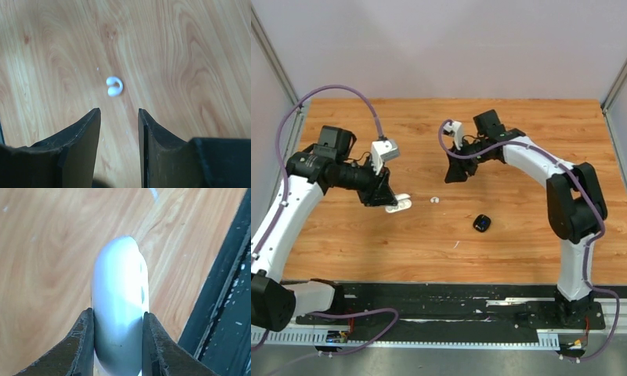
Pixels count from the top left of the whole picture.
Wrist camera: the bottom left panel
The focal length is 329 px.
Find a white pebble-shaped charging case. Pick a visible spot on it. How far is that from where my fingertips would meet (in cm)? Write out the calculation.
Where the fingertips would meet: pixel (120, 318), depth ~ 14.9 cm
White pebble-shaped charging case: pixel (120, 293), depth ~ 13.7 cm
Ahead = object depth - fingertip depth = 13.7 - 14.9 = -1.2 cm
Right of the fingertips ~ 0.0 cm
Down from the fingertips ~ -1.2 cm
Distance = sqrt(ahead**2 + right**2 + down**2) = sqrt((-1.2)**2 + 0.0**2 + (-1.2)**2) = 1.7 cm
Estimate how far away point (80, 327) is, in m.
0.121
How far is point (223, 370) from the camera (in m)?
0.405
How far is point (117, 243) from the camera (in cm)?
14.6
